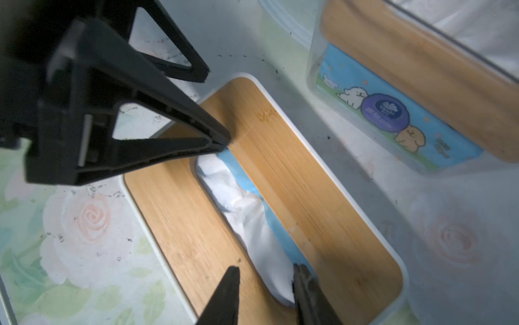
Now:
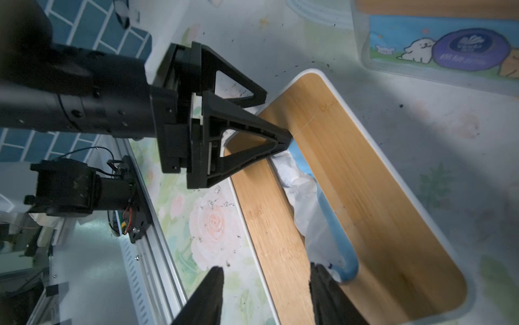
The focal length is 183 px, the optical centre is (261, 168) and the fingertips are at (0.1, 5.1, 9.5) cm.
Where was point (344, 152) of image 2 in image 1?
[289, 164]
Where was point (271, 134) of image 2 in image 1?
[205, 129]
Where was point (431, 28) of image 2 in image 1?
[369, 82]
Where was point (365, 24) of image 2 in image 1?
[321, 49]
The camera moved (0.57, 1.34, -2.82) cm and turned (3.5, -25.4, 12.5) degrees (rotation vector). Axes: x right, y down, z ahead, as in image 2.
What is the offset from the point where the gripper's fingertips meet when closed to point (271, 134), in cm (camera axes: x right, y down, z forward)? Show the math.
In image 1: (205, 129)
Lens distortion: small, but non-square pixels can throw off triangulation
Depth by eye ≈ 14.7 cm
Right of the camera ≈ 0.8 cm
Down from the camera ≈ -2.5 cm
Offset = (right, down, depth) - fingertips = (0.8, -2.5, 14.7) - (0.1, 5.1, 9.5) = (0.7, -7.6, 5.2) cm
Between the fingers? no
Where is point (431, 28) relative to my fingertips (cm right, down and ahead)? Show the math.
In image 1: (369, 82)
Lens distortion: small
Corrected for the turn = (369, 82) rotated by (-3.5, 25.4, -12.5) degrees = (484, 18)
Shift in x = 484 - 431 = 53 px
Pixels from centre = 484 - 261 = 223 px
Depth = (focal length · move right - pixels from centre · move ahead) / shift = (183 · 0.57 - 223 · (-2.82)) / 53 = (104.31 - (-628.86)) / 53 = 733.17 / 53 = 13.8 cm
Right of the camera ≈ 12.8 cm
Down from the camera ≈ -9.9 cm
Offset = (right, down, depth) - fingertips = (12.8, -9.9, 13.8) - (0.1, 5.1, 9.5) = (12.7, -15.0, 4.3) cm
Between the fingers? no
